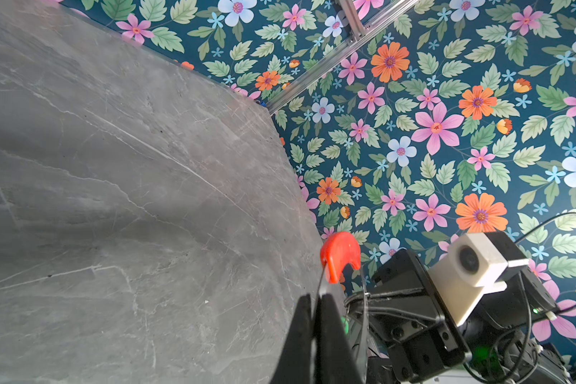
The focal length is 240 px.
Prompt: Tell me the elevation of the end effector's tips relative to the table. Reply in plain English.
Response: I'd estimate 289 millimeters.

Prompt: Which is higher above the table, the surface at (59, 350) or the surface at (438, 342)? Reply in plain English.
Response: The surface at (438, 342) is higher.

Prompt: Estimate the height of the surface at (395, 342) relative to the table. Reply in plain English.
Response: It's 257 millimeters up.

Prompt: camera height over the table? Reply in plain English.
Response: It's 345 millimeters up.

